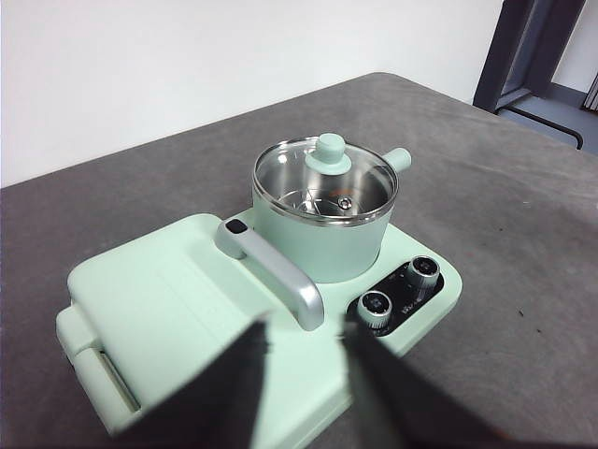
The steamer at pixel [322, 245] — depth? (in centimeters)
Maybe 42.2 centimeters.
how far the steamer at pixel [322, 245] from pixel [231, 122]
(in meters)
roughly 0.501 meters
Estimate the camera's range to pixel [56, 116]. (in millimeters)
It's roughly 631 millimeters from the lens.
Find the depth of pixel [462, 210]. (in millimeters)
It's 673 millimeters away.
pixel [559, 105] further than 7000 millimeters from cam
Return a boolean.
False
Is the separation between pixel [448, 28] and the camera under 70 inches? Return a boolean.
True
